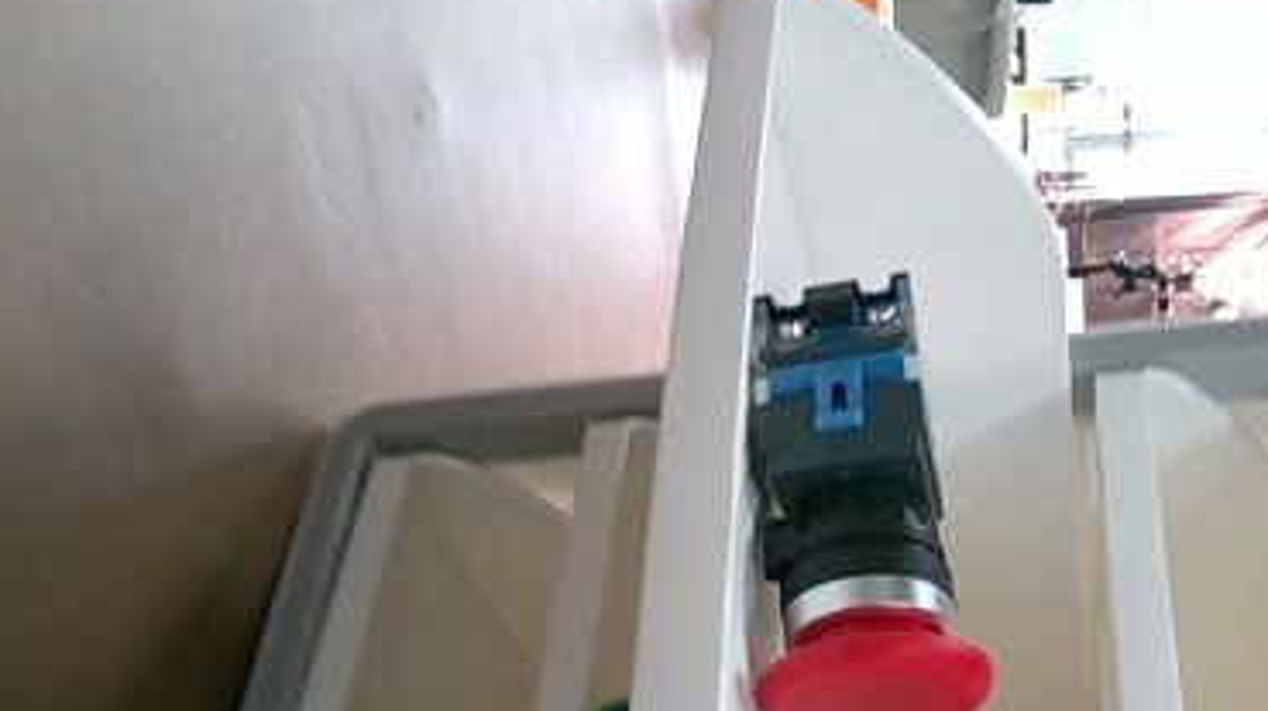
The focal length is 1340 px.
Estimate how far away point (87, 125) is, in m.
0.287
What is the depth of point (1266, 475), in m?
0.325
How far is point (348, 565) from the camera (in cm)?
35.1
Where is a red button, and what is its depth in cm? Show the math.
Position in the image: (871, 678)
Edge pixels: (761, 676), (991, 676)
Apparent size = 991 - 761 = 230 px
Real size ~ 3.9 cm
Distance from the camera = focal length * real size / apparent size = 1340 * 3.9 / 230 = 22.7 cm
